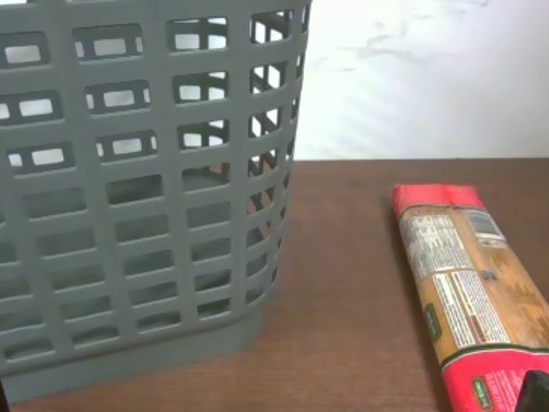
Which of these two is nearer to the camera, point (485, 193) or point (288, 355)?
point (288, 355)

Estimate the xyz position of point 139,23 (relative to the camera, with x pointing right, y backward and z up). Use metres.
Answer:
(-0.052, -0.187, 0.070)

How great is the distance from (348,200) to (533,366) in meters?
0.28

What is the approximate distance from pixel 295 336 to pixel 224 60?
20.9 cm

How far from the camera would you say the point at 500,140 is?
2.023ft

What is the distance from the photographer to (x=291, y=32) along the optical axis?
214 mm

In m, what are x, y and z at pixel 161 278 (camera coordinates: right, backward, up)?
(-0.062, -0.267, -0.040)

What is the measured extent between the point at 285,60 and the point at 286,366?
7.82 inches

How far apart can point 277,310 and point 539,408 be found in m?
0.29

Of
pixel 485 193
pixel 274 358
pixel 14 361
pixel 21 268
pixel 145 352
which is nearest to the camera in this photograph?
pixel 21 268

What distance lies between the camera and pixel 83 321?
0.27m

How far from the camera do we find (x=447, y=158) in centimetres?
62.6

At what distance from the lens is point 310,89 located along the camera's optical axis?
0.58 m

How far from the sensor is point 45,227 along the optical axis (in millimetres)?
224

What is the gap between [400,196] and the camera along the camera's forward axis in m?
0.48

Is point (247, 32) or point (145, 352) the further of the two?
point (145, 352)

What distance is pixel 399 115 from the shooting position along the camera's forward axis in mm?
599
